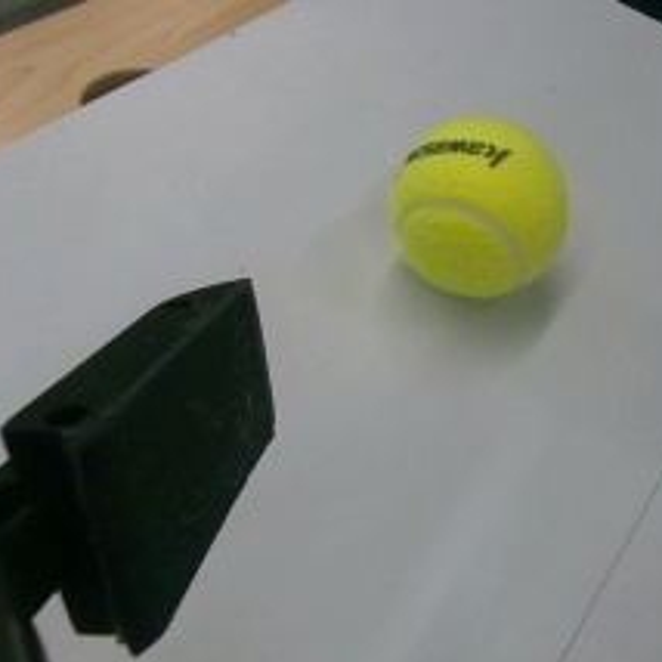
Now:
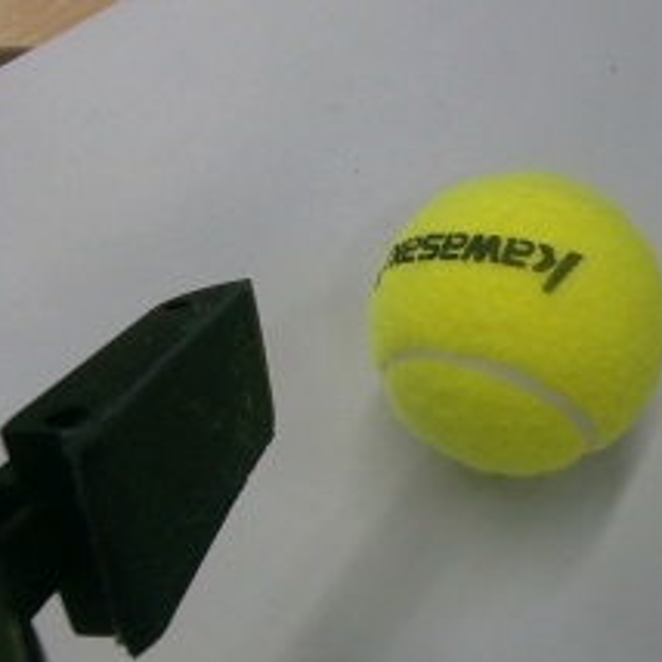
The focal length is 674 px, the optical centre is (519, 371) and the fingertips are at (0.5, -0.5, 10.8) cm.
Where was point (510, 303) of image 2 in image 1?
[471, 172]
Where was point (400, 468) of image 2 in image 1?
[406, 305]
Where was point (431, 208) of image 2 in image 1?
[428, 133]
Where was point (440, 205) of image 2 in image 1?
[433, 131]
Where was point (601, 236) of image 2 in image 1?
[522, 144]
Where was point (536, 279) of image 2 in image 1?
[485, 161]
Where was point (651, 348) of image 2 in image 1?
[553, 207]
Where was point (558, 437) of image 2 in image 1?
[499, 252]
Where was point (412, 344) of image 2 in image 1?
[418, 200]
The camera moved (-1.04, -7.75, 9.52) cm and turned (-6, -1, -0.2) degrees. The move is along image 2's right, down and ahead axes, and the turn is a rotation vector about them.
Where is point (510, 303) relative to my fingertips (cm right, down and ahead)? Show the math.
In image 1: (471, 172)
Lens distortion: small
Without the rotation = (471, 172) rotated by (6, 1, 0.2) degrees = (482, 93)
Shift in y = 93 - 303 = -210 px
Pixels from centre = 93 - 371 = -278 px
Depth = (focal length * move down - pixels from centre * move ahead) / shift = (674 * (-7.75) - (-278) * 9.52) / (-210) = (-5223.5 - (-2646.56)) / (-210) = -2576.94 / (-210) = 12.3 cm
Right of the camera = (x - centre x) * depth / focal length = (510 - 519) * 12.3 / 674 = -0.2 cm
Down from the camera = (y - centre y) * depth / focal length = (303 - 371) * 12.3 / 674 = -1.2 cm
From the fingertips = (right, down, depth) - fingertips = (-0.2, -1.2, 12.3) - (0.5, -0.5, 10.8) = (-0.7, -0.7, 1.5) cm
Would closing now pinch that exact spot? no
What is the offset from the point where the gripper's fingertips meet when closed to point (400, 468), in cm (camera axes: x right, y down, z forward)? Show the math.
In image 1: (406, 305)
Lens distortion: small
Without the rotation = (406, 305) rotated by (6, 1, 0.2) degrees = (417, 233)
Shift in y = 233 - 468 = -235 px
Pixels from centre = 233 - 371 = -138 px
Depth = (focal length * move down - pixels from centre * move ahead) / shift = (674 * (-7.75) - (-138) * 9.52) / (-235) = (-5223.5 - (-1313.76)) / (-235) = -3909.74 / (-235) = 16.6 cm
Right of the camera = (x - centre x) * depth / focal length = (400 - 519) * 16.6 / 674 = -2.9 cm
Down from the camera = (y - centre y) * depth / focal length = (468 - 371) * 16.6 / 674 = 2.4 cm
From the fingertips = (right, down, depth) - fingertips = (-2.9, 2.4, 16.6) - (0.5, -0.5, 10.8) = (-3.4, 2.9, 5.8) cm
Would closing now pinch that exact spot? no
